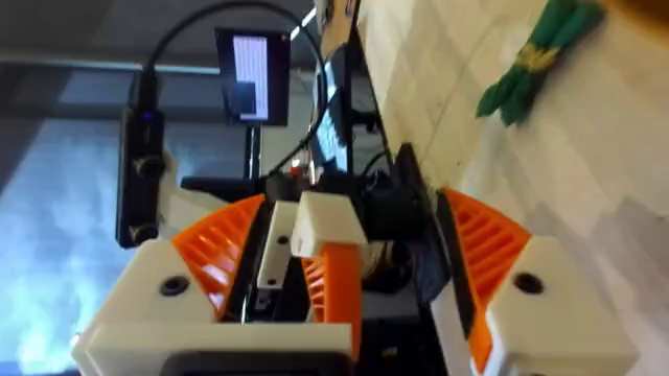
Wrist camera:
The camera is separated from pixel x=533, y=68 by 0.256 m.
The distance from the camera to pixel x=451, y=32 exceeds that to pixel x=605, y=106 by 0.190 m.
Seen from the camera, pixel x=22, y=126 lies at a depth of 2.368 m.
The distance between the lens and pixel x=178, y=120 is 2.738 m.
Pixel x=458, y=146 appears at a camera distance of 0.391 m.
